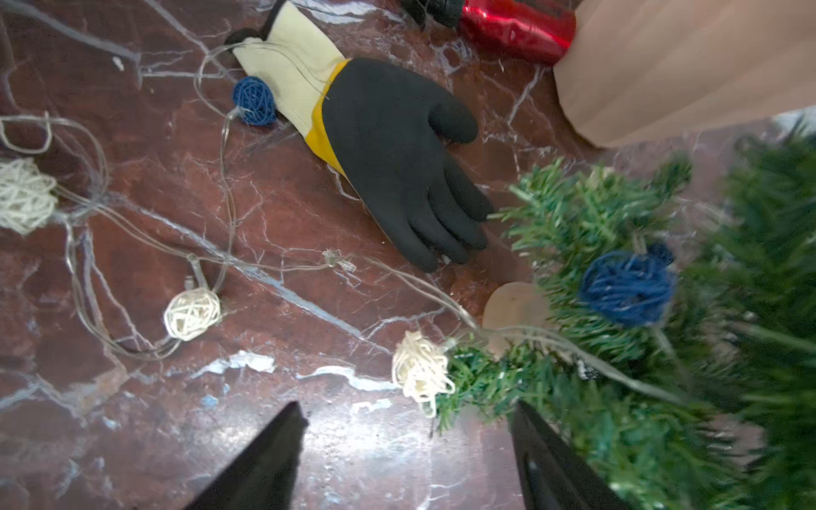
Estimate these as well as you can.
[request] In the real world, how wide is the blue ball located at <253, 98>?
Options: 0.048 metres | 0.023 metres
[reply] 0.023 metres
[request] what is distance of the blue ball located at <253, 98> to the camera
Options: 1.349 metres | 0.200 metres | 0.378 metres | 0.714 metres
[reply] 0.200 metres
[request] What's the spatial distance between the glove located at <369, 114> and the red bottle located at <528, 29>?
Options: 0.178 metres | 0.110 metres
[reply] 0.178 metres
